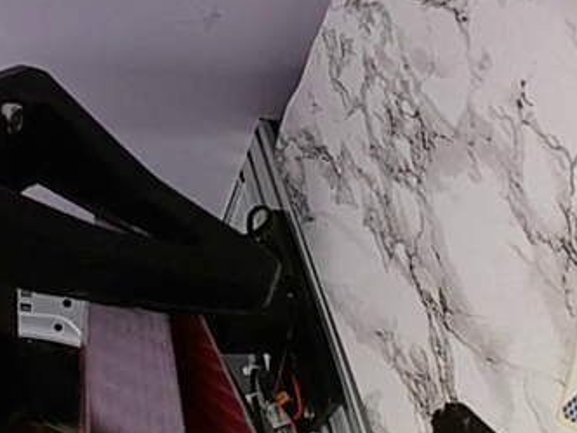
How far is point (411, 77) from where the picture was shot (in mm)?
365

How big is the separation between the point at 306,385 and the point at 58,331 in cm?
18.7

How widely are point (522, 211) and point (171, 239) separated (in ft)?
0.68

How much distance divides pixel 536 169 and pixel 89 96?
0.44m

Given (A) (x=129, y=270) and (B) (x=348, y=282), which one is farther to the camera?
(B) (x=348, y=282)

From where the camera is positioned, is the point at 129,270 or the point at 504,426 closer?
the point at 129,270

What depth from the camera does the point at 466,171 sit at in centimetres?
31.1

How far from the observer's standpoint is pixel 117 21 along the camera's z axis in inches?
19.97

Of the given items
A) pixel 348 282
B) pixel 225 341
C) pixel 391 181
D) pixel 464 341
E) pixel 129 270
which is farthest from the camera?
pixel 225 341

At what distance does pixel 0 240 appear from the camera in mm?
88

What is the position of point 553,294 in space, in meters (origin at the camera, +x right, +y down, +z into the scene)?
(0.117, 0.036, 0.247)

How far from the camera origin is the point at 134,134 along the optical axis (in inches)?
23.82

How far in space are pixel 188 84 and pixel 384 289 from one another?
0.31m

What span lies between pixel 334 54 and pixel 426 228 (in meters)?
0.19

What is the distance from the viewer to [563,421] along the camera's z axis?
0.21 m

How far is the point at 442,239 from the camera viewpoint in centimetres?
32.6

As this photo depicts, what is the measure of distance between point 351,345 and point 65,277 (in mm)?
333

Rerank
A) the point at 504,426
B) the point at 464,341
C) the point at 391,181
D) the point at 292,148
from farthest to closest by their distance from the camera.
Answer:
the point at 292,148, the point at 391,181, the point at 464,341, the point at 504,426

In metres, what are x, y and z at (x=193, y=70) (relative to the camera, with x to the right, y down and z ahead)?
(-0.091, -0.141, 0.564)

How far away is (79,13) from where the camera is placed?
49.2cm

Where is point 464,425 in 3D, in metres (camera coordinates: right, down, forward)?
(0.028, 0.034, 0.090)

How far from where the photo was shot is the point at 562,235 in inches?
9.65

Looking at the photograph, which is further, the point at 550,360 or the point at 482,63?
the point at 482,63
